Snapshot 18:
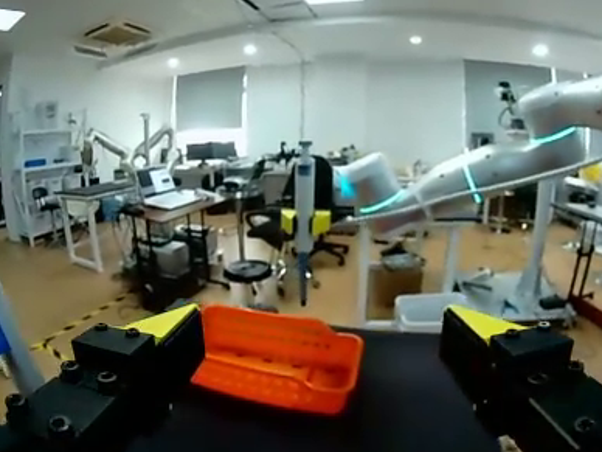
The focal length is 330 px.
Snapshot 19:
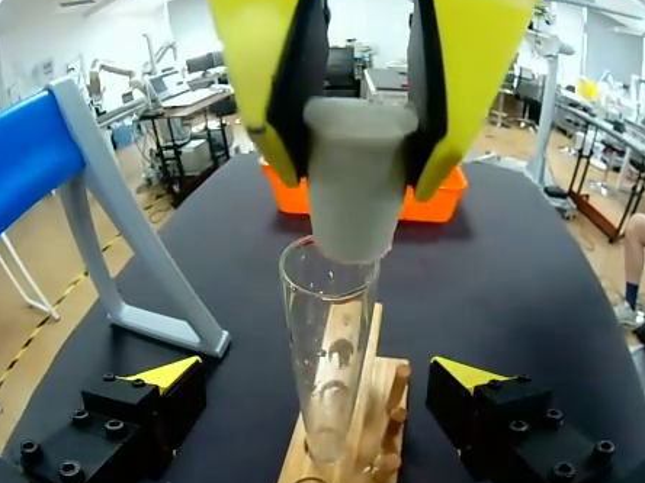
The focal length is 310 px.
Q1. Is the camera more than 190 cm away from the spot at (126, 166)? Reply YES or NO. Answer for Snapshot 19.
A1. YES

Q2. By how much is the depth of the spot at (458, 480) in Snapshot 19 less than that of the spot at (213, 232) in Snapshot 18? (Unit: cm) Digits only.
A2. 281

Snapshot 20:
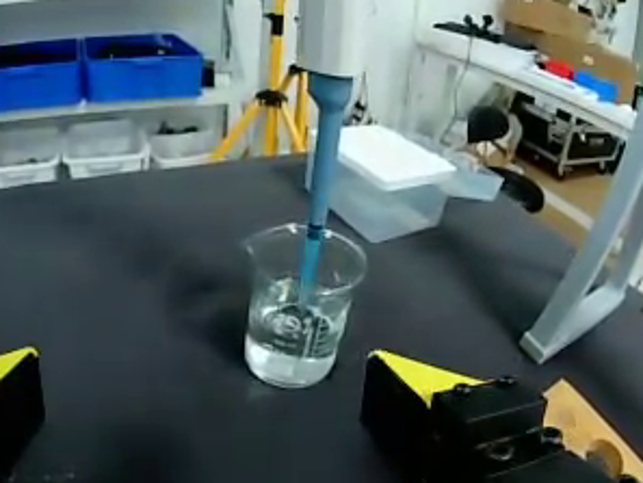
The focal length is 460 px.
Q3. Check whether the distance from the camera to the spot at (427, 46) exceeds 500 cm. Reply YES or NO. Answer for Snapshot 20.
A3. NO

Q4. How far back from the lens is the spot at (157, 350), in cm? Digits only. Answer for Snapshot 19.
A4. 28

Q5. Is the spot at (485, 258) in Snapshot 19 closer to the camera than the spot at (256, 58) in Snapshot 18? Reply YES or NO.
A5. YES

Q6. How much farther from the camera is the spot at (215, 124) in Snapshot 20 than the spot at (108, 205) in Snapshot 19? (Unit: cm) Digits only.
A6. 192

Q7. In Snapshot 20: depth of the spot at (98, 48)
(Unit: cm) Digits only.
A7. 159

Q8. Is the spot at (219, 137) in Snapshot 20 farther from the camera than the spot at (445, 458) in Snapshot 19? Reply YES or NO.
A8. YES

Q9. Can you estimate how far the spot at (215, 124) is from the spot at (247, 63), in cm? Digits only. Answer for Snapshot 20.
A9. 33

